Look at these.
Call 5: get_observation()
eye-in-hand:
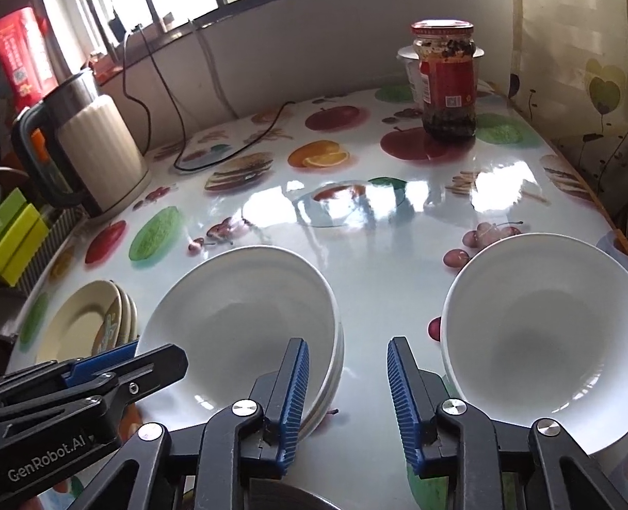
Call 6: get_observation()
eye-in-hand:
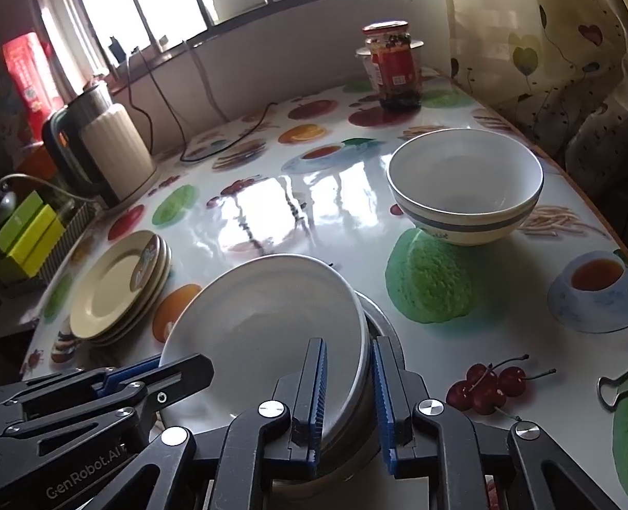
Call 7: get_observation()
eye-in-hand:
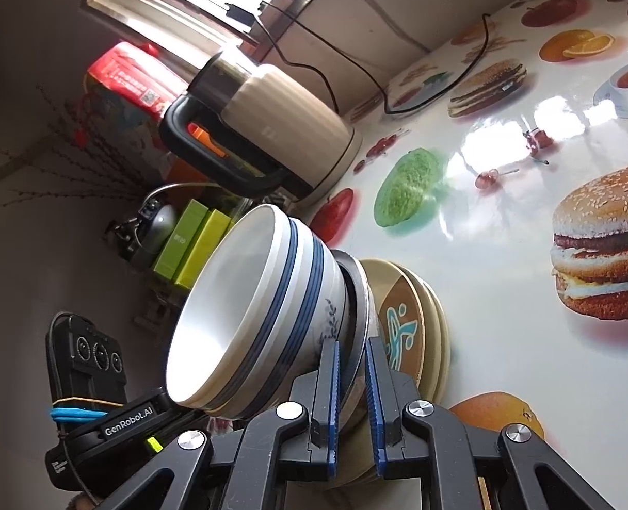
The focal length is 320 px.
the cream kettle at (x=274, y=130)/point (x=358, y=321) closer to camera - Point (x=358, y=321).
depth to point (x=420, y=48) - 425 mm.
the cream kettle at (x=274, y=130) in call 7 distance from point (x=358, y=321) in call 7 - 308 mm.
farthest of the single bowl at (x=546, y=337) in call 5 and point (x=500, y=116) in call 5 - Point (x=500, y=116) in call 5.
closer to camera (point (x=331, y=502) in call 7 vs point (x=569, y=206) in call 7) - Point (x=569, y=206) in call 7.
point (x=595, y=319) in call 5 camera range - 110 mm.
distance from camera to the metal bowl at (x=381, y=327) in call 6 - 155 mm.
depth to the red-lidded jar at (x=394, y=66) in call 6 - 374 mm.
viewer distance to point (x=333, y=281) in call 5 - 230 mm.
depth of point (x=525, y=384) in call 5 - 131 mm.
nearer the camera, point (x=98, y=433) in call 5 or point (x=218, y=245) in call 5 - Point (x=98, y=433) in call 5.
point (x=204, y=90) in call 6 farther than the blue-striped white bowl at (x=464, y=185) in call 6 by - 398 mm.
